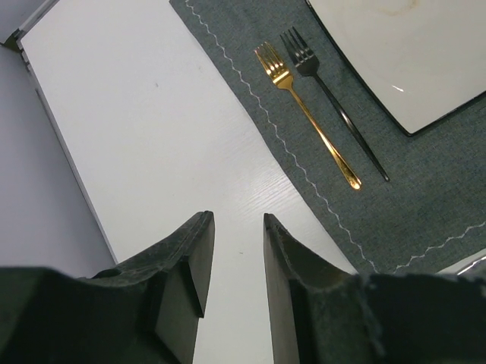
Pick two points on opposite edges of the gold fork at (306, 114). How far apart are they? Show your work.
Real span ≈ 21.4 cm
Edge pixels: (260, 45), (356, 189)
Span in the image = √((356 - 260)² + (189 - 45)²) = 173 px
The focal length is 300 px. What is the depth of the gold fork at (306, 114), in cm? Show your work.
Depth = focal length · real span / span in the image = 300 · 21.4 / 173 = 37.1 cm
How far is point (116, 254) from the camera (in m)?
0.461
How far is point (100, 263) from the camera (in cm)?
48.5
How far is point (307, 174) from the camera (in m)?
0.366
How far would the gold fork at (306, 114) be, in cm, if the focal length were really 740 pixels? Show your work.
Depth = focal length · real span / span in the image = 740 · 21.4 / 173 = 91.5 cm
